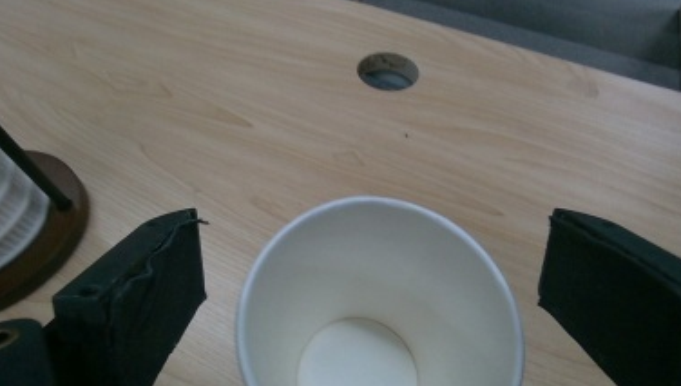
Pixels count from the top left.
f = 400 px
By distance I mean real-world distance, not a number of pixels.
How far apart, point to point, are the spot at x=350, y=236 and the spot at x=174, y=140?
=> 18.1 cm
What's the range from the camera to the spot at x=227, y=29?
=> 34.6 cm
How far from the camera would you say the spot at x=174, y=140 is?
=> 26.6 cm
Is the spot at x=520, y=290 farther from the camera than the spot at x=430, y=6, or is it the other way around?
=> the spot at x=430, y=6
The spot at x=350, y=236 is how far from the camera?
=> 13.7 cm
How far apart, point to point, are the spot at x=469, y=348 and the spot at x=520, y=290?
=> 9.7 cm
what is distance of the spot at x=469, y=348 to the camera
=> 13.2 cm
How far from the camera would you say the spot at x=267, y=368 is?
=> 11.7 cm
